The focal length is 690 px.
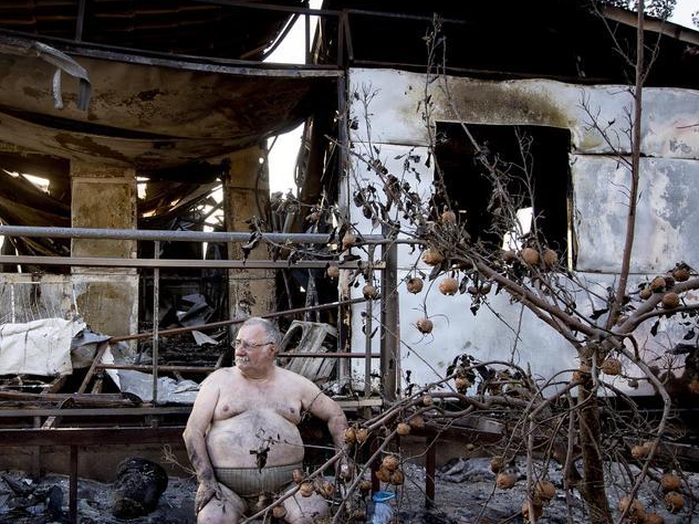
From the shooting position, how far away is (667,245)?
799cm

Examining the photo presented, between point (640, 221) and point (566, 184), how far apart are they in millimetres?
867

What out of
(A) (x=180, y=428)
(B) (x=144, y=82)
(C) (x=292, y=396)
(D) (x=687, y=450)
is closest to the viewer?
(C) (x=292, y=396)

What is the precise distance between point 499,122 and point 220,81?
9.89ft

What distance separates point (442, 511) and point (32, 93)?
5548mm

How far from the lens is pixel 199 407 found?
152 inches

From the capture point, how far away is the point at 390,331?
478 cm

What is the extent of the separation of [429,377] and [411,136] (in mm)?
2512

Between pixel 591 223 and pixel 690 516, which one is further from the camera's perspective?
pixel 591 223

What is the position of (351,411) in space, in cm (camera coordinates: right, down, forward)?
(0, 112, 516)

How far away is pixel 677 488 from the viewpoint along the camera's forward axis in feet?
7.27

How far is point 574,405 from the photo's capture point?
99.1 inches

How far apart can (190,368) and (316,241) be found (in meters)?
1.74

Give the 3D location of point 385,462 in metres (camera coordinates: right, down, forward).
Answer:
(0.12, 0.72, 2.50)

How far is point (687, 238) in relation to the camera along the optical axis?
8.08m

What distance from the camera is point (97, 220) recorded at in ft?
27.2

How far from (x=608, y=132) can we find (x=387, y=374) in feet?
14.4

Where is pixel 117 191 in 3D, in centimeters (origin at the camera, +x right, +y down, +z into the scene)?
(-292, -88, 844)

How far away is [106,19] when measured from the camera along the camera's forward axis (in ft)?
23.6

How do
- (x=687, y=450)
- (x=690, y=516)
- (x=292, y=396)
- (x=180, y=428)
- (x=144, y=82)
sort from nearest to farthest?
1. (x=690, y=516)
2. (x=292, y=396)
3. (x=180, y=428)
4. (x=687, y=450)
5. (x=144, y=82)

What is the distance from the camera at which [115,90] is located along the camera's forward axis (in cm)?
705

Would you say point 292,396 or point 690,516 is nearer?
point 690,516

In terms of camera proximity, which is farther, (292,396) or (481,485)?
(481,485)
